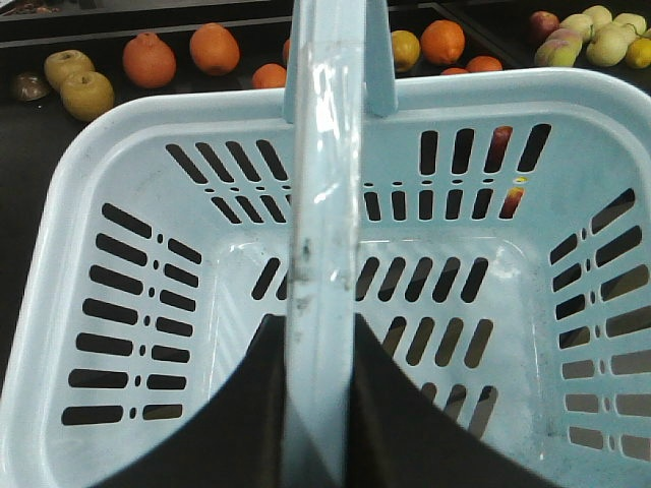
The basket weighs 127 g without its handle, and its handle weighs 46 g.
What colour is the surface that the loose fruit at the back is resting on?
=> Black or very dark
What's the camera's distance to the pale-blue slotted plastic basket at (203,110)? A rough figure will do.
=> I'd say 0.24 meters.
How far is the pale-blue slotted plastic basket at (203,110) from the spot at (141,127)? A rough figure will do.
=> Around 0.03 meters, point to point.
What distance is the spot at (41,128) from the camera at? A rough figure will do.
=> Its depth is about 0.84 meters.
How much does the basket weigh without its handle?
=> Without its handle, the basket weighs 127 g.
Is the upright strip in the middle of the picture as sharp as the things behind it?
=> No, its lower part looks blurry while the things behind it are sharper.
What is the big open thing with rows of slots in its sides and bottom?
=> A plastic basket
